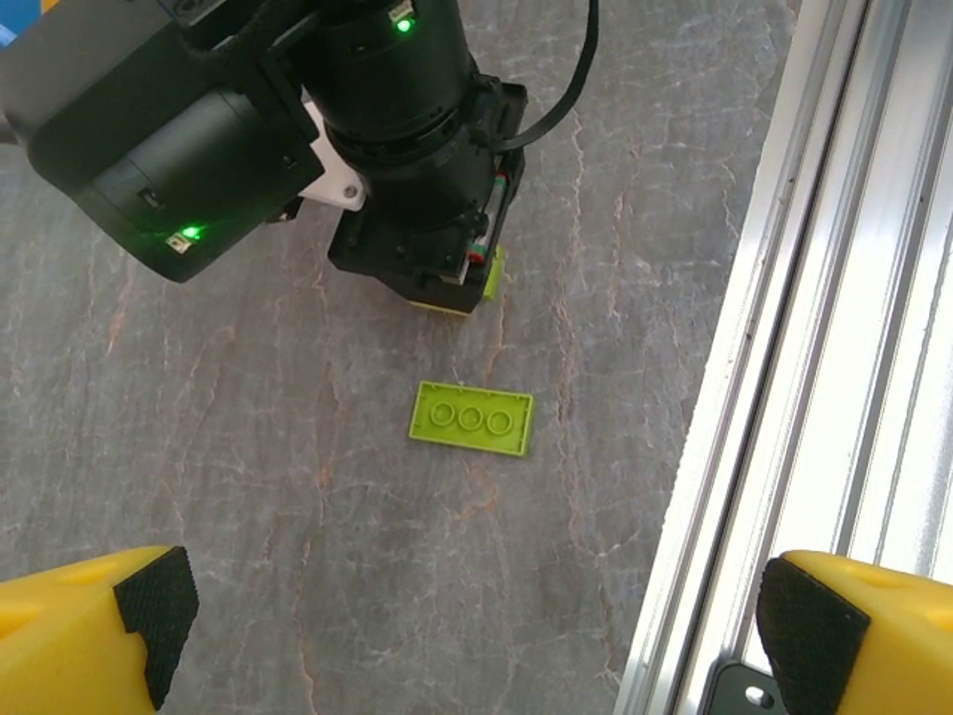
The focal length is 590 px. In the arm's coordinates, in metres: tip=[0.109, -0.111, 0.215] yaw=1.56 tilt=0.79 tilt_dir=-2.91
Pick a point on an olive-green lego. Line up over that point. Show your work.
Olive-green lego: pixel (454, 416)
Going straight down, the gripper lands at: (582, 554)
Error right in the picture ≈ -0.065 m
Error up in the picture ≈ 0.073 m
Picture right, in the arm's axes = (cos(yaw), sin(yaw)) = (cos(1.56), sin(1.56)) = (0.011, 1.000)
Picture up, in the arm's axes = (-sin(yaw), cos(yaw)) = (-1.000, 0.011)
Move = error right · picture right + error up · picture up = -0.065 · (0.011, 1.000) + 0.073 · (-1.000, 0.011) = (-0.074, -0.064) m
Target = tip + move = (0.109, -0.111) + (-0.074, -0.064) = (0.035, -0.175) m
Distance to move = √((-0.074)² + (-0.064)²) = 0.098 m
Already lined up (within 0.02 m)? 0.098 ≥ 0.02, so no
